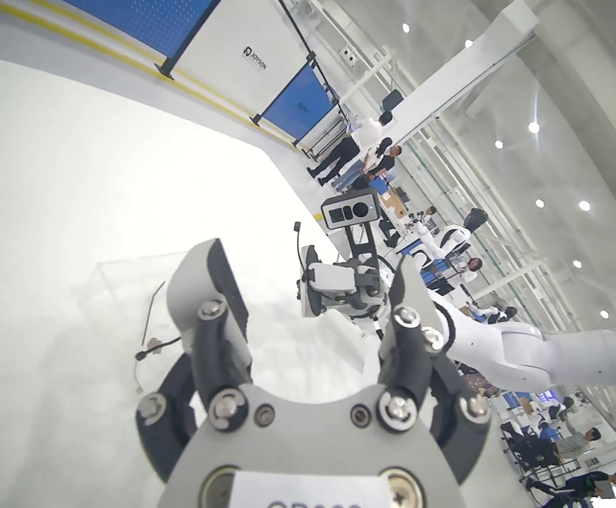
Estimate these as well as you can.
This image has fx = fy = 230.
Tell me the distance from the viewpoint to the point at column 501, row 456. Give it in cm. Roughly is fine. 296 centimetres
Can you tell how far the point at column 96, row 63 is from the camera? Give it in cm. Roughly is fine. 128 centimetres
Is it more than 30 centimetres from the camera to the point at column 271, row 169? yes
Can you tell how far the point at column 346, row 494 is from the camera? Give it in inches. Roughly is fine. 2 inches
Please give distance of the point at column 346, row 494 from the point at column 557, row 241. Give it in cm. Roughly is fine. 633 centimetres
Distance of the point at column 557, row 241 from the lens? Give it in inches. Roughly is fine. 165 inches
